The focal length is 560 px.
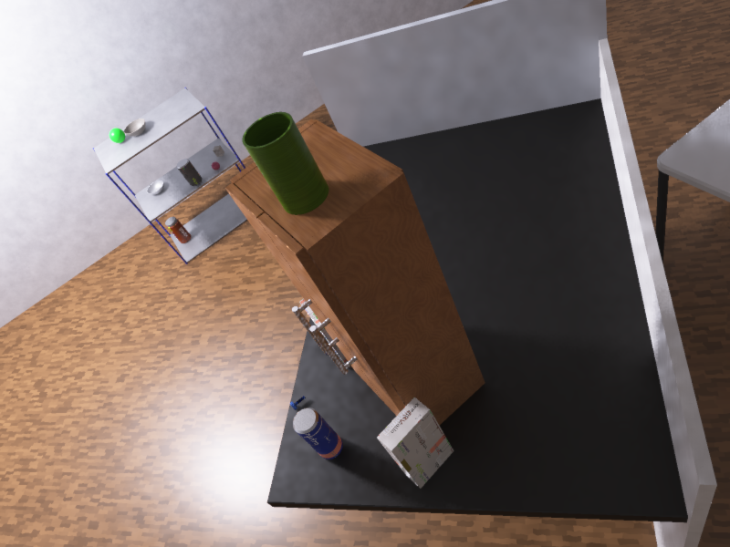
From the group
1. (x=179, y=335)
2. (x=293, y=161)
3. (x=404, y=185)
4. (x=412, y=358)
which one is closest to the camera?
(x=293, y=161)

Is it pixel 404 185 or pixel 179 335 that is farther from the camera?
pixel 179 335

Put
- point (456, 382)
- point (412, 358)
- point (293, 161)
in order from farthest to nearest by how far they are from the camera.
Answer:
1. point (456, 382)
2. point (412, 358)
3. point (293, 161)

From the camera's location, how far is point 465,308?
1255 mm

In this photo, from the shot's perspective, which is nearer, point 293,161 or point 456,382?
point 293,161

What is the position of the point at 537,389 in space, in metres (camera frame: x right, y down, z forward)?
(0.332, 0.223, 1.079)

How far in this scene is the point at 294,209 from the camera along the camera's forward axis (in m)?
0.736

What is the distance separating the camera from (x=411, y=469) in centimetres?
98.1

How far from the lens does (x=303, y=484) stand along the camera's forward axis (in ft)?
3.684

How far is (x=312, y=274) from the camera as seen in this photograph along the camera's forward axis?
0.729 meters

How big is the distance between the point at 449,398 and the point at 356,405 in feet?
0.723

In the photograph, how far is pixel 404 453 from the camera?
0.942 metres

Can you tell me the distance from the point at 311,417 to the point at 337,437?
9.9 centimetres

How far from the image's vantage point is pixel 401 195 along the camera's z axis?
29.13 inches

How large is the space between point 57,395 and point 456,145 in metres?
2.130

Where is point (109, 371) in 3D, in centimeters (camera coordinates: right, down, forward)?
(-115.6, 44.5, 255.1)

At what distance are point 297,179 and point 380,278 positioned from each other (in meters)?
0.190

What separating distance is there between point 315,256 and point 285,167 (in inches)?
4.54

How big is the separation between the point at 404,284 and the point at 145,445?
1.786 meters

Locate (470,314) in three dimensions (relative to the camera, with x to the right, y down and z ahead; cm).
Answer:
(23.3, 9.0, 124.2)

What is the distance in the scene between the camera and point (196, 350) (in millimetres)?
2445

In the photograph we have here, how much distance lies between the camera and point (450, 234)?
1.411m

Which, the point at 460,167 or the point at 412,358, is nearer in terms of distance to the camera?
the point at 412,358
